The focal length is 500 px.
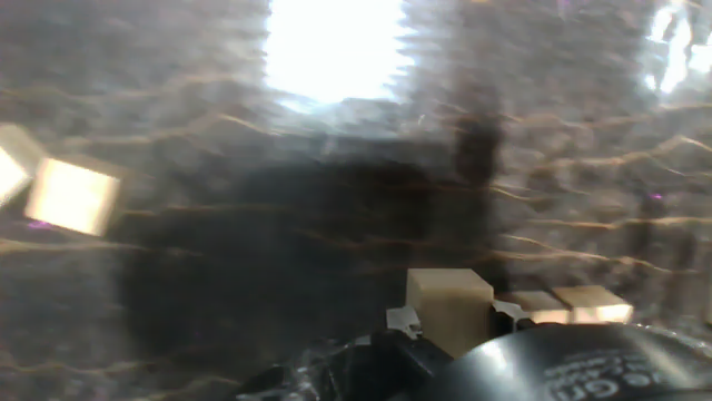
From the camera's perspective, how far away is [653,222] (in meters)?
0.29

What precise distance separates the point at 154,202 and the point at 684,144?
0.948 ft

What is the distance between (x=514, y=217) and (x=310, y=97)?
129mm

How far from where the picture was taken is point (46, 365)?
0.27 meters

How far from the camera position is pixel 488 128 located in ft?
0.88

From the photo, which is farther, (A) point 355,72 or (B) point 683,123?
(B) point 683,123

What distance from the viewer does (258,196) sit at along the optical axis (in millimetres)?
264

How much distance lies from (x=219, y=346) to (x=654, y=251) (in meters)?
0.25

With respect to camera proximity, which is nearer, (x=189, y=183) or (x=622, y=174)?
(x=189, y=183)

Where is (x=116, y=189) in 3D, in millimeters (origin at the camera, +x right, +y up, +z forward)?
(-125, 7, 257)

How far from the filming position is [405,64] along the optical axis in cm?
25.8

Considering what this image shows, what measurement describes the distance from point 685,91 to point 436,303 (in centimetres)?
20.0

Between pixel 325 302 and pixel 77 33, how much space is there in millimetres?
182

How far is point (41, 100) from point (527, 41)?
244mm

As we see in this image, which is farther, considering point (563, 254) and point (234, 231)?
point (563, 254)

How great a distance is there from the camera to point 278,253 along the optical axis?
0.889 feet

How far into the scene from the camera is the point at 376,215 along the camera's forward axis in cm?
27.2

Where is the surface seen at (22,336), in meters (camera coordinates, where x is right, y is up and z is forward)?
(-0.180, -0.070, 0.266)

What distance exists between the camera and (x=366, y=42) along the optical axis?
254mm

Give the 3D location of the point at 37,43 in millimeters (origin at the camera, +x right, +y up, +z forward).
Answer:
(-155, 76, 240)

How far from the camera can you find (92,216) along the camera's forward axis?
25.8 centimetres
